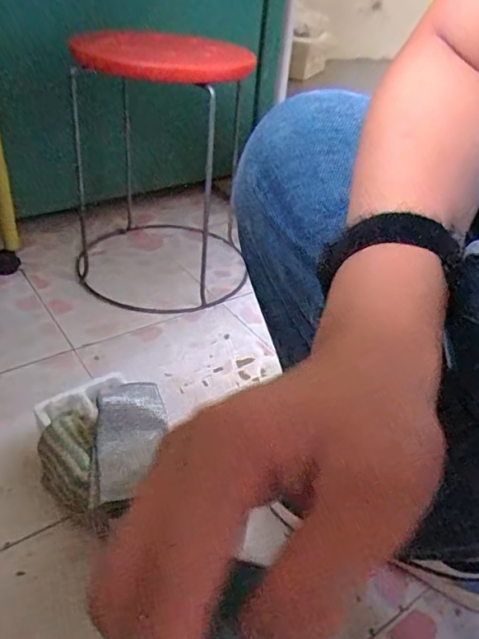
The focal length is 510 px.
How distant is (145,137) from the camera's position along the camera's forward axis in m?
1.054

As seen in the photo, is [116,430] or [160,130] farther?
[160,130]

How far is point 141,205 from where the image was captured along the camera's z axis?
1.263m

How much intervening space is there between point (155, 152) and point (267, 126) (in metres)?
0.841

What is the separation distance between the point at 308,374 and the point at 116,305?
831mm

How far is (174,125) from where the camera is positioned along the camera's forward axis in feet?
3.476

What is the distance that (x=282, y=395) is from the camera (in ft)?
0.599

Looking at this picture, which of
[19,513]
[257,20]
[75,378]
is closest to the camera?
[19,513]

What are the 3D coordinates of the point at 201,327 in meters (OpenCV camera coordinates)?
(-0.071, 0.014, 0.945)

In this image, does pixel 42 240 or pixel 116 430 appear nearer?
pixel 116 430

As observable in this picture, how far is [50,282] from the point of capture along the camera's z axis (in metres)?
1.016

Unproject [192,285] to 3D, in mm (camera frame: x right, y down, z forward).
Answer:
(-96, -69, 1035)

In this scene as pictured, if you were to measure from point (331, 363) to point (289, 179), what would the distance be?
20.0 centimetres

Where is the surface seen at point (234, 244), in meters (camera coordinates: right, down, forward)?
(-0.013, -0.176, 1.208)

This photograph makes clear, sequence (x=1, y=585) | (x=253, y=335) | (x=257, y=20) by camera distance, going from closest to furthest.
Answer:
(x=1, y=585) < (x=253, y=335) < (x=257, y=20)

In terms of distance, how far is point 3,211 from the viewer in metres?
1.028

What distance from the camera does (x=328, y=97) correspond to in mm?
368

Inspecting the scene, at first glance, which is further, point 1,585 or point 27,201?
point 27,201

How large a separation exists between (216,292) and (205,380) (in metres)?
0.262

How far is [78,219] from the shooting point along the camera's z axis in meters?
1.211

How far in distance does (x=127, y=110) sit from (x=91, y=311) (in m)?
0.364

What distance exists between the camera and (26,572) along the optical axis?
1.841ft

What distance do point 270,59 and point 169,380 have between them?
3.343 ft
